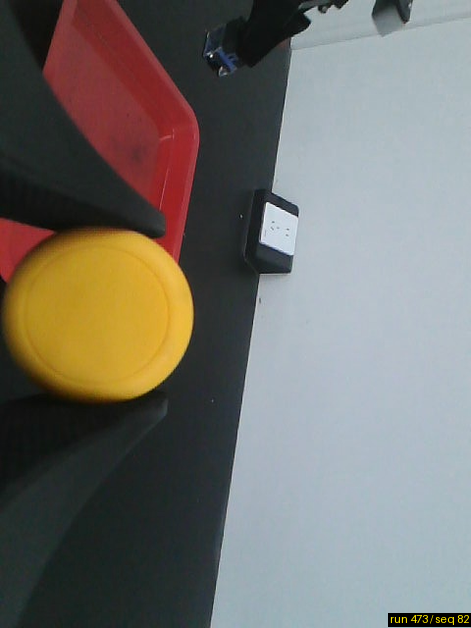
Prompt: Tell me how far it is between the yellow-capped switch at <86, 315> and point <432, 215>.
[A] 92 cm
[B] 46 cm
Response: A

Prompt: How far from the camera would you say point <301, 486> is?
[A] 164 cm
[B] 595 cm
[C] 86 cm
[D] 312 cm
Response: C

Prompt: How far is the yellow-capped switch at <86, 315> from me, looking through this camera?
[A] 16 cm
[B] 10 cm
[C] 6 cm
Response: B

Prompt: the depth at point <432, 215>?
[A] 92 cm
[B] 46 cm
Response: A

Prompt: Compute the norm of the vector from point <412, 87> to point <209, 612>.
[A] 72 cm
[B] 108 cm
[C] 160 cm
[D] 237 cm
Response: B

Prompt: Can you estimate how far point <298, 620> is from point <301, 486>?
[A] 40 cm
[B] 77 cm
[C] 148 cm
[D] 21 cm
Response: D

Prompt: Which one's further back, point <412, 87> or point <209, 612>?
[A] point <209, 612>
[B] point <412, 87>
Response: B

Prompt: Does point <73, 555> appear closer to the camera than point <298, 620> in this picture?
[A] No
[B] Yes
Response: B

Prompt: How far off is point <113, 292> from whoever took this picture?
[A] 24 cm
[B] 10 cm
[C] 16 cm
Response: B

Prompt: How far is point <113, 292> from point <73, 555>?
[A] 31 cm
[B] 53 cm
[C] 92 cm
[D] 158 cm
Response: B

